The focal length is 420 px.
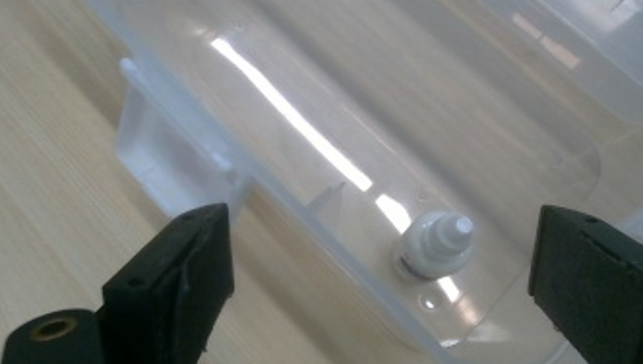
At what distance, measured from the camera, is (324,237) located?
242mm

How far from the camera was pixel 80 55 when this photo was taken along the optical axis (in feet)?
0.920

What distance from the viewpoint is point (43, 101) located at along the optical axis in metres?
0.271

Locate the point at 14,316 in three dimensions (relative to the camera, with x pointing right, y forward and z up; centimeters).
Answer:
(-16.5, 23.1, -7.3)

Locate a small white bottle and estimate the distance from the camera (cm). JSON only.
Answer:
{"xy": [430, 244], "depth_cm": 17.4}

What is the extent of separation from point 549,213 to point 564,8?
26.2cm

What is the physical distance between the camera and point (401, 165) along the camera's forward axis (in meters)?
0.254

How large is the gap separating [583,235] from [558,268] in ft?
0.036

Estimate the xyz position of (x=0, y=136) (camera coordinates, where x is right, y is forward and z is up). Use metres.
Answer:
(-0.193, 0.264, 0.027)

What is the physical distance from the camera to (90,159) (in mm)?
258

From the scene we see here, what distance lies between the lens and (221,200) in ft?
0.575

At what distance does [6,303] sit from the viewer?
0.233 meters

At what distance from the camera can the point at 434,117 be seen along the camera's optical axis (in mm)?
263

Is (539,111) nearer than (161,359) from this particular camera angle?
No

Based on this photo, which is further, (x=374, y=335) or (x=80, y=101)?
(x=80, y=101)

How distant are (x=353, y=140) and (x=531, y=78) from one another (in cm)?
12.6

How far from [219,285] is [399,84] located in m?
0.211

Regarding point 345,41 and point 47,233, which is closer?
point 47,233
